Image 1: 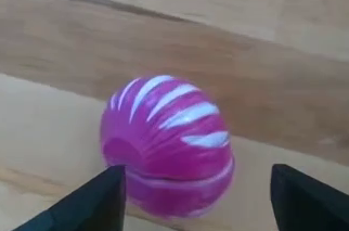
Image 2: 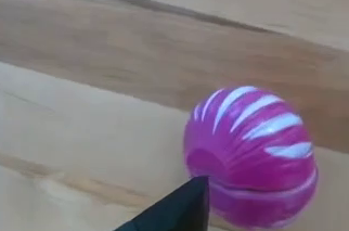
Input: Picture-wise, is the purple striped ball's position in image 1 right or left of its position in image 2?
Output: left
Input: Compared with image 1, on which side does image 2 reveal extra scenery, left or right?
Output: left
